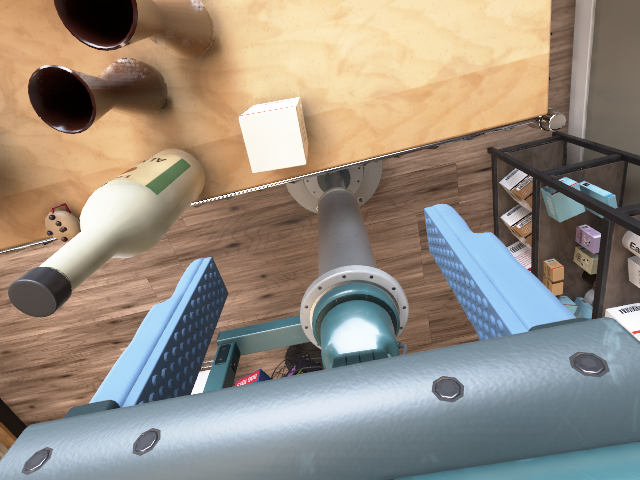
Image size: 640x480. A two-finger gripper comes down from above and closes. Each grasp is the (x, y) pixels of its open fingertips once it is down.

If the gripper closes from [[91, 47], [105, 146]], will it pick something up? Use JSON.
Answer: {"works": true}

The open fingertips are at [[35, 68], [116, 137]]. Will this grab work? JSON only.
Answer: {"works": true}

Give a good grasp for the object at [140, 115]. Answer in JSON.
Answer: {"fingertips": [[67, 48], [104, 139]]}

